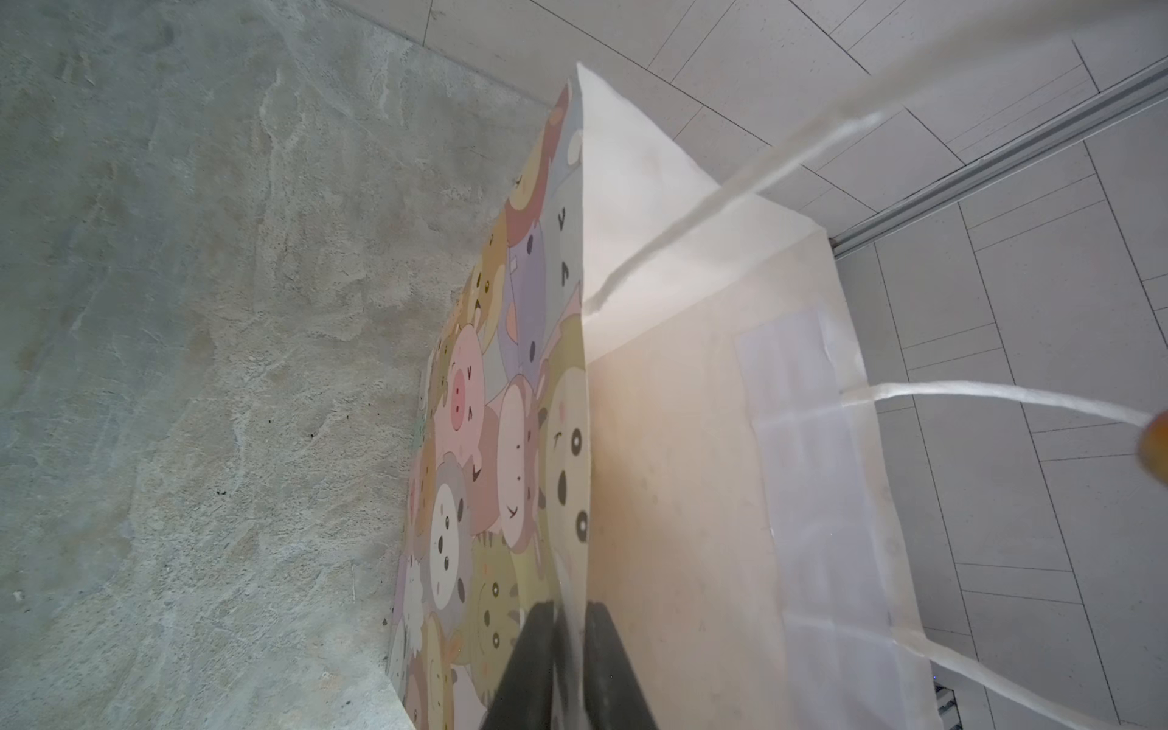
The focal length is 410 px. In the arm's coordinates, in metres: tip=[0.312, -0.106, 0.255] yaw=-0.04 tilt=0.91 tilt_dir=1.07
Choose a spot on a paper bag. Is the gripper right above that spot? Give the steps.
Paper bag: pixel (566, 434)
Going straight down, the gripper lands at: (506, 600)
Gap right in the image ≈ -0.009 m, ignoring height (the point only appears right of the landing spot because of the viewpoint)
Gap up in the image ≈ 0.037 m
Image right, in the arm's axes = (cos(yaw), sin(yaw)) = (cos(-0.04), sin(-0.04)) = (0.999, -0.040)
Image up, in the arm's axes = (-sin(yaw), cos(yaw)) = (0.040, 0.999)
Move = gap right · image right + gap up · image up = -0.009 · (0.999, -0.040) + 0.037 · (0.040, 0.999) = (-0.008, 0.037) m
Target = tip + move = (0.312, -0.106) + (-0.008, 0.037) = (0.304, -0.069) m
Distance to move = √((-0.008)² + 0.037²) = 0.038 m
Lined up (within 0.02 m)? 0.038 ≥ 0.02, so no
